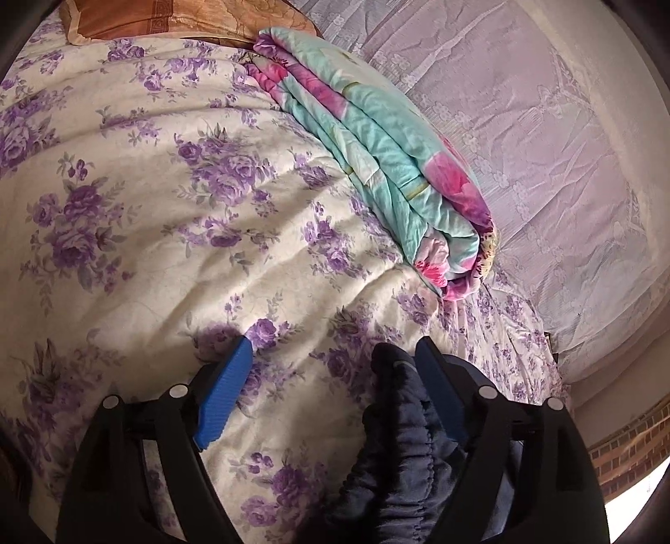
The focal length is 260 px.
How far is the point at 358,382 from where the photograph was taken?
0.141 m

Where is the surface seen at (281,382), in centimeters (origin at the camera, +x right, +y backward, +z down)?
(-2.3, -11.0, 5.0)

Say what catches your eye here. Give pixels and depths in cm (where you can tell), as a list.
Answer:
- purple-flowered quilt (138, 209): 9.0 cm
- lace curtain (524, 126)
- dark navy pants (402, 440): 10.6 cm

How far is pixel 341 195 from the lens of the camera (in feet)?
0.752

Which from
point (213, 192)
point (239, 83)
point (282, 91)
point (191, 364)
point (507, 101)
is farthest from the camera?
point (507, 101)

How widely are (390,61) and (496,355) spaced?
0.756m

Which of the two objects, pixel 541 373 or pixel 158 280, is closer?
pixel 158 280

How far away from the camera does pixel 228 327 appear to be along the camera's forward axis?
0.340ft

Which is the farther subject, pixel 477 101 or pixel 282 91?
pixel 477 101

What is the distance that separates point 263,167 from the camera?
0.166m

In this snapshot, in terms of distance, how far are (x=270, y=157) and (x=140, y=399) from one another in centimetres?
17.5

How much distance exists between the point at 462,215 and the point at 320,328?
8.36 inches

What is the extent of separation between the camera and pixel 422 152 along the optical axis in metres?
0.241

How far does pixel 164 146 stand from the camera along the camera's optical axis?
0.111 metres

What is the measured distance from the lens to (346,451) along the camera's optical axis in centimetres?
11.1

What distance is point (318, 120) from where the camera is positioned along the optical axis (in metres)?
0.252

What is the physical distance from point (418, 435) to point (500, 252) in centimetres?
67.3

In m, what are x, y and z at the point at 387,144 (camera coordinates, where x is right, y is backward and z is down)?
(0.060, -0.251, -0.142)
